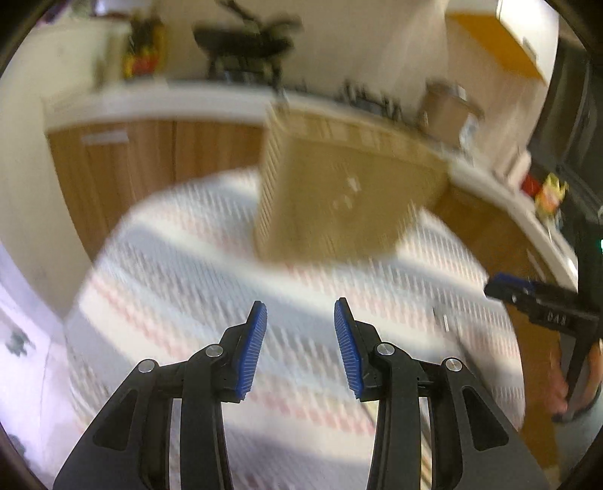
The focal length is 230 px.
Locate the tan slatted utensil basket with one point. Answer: <339, 196>
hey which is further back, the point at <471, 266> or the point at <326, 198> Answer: The point at <471, 266>
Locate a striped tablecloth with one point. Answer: <180, 286>
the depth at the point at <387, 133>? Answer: 22.2 centimeters
